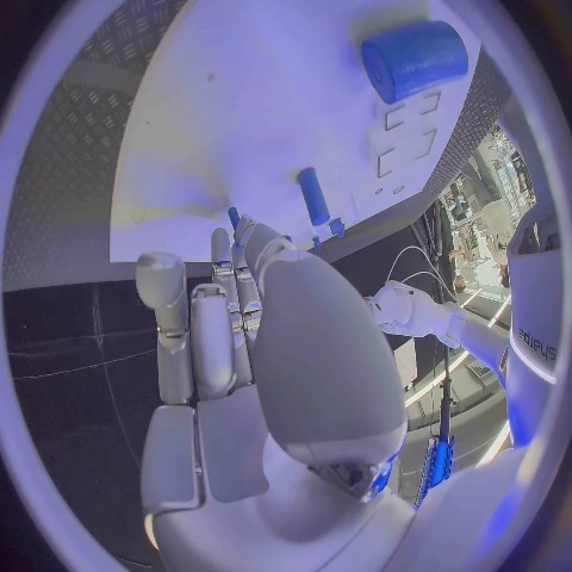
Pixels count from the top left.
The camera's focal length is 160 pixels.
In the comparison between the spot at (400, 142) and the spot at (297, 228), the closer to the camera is the spot at (400, 142).
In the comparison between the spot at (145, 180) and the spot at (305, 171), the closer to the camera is the spot at (145, 180).
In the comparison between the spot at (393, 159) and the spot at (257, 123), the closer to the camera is the spot at (257, 123).
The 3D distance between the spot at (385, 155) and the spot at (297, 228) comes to 16.7 cm.
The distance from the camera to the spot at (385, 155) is 11.1 cm.
